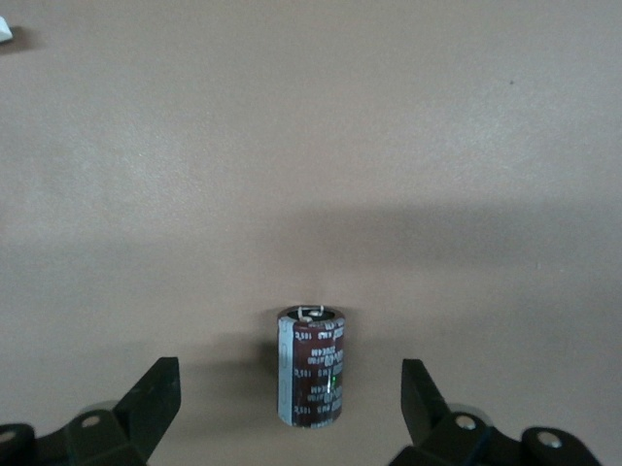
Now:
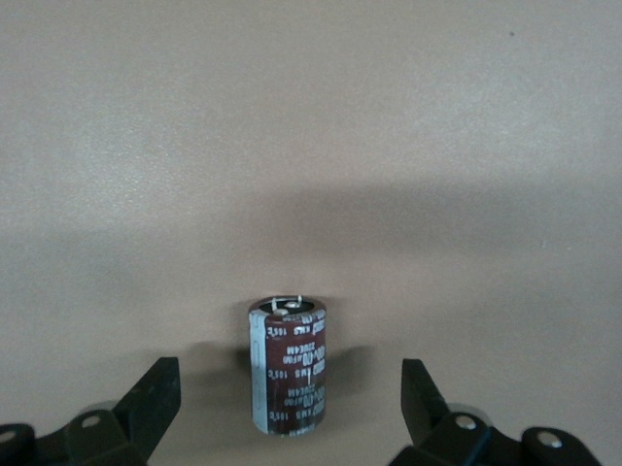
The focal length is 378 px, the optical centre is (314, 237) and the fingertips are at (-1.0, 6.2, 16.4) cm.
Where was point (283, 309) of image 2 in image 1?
[307, 316]
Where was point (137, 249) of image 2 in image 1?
[180, 260]
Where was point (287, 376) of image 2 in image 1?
[311, 375]
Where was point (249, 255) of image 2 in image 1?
[277, 269]
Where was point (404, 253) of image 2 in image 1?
[414, 271]
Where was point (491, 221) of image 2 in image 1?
[491, 245]
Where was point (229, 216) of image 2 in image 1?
[262, 235]
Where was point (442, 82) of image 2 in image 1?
[450, 122]
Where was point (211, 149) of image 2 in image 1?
[248, 176]
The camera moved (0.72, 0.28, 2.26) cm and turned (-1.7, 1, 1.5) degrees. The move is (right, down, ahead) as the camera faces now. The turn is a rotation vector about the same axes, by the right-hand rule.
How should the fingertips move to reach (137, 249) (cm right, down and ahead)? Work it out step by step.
Same point in image 1: (180, 260)
Lens distortion: small
With the camera's turn undone = (180, 260) rotated by (1.7, -1, -1.5) degrees = (173, 252)
Parallax in x = 173 - 137 = 36 px
Pixels from centre = 173 - 314 = -141 px
Depth = (focal length * move right - pixels from centre * move ahead) / parallax = (378 * 0.72 - (-141) * 2.26) / 36 = (272.16 - (-318.66)) / 36 = 590.82 / 36 = 16.4 cm
Right of the camera = (x - centre x) * depth / focal length = (137 - 314) * 16.4 / 378 = -7.7 cm
Down from the camera = (y - centre y) * depth / focal length = (249 - 237) * 16.4 / 378 = 0.5 cm
Offset = (right, down, depth) - fingertips = (-7.7, 0.5, 16.4) - (-1.0, 6.2, 16.4) = (-6.7, -5.7, 0.0) cm
Would closing now pinch that exact spot? no
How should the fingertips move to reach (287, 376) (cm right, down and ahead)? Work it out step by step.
Same point in image 1: (311, 375)
Lens distortion: small
With the camera's turn undone = (311, 375) rotated by (1.7, -1, -1.5) degrees = (308, 363)
Parallax in x = 308 - 287 = 21 px
Pixels from centre = 308 - 314 = -6 px
Depth = (focal length * move right - pixels from centre * move ahead) / parallax = (378 * 0.72 - (-6) * 2.26) / 21 = (272.16 - (-13.56)) / 21 = 285.72 / 21 = 13.6 cm
Right of the camera = (x - centre x) * depth / focal length = (287 - 314) * 13.6 / 378 = -1.0 cm
Down from the camera = (y - centre y) * depth / focal length = (376 - 237) * 13.6 / 378 = 5.0 cm
Offset = (right, down, depth) - fingertips = (-1.0, 5.0, 13.6) - (-1.0, 6.2, 16.4) = (0.0, -1.2, -2.8) cm
Would closing now pinch that exact spot? maybe
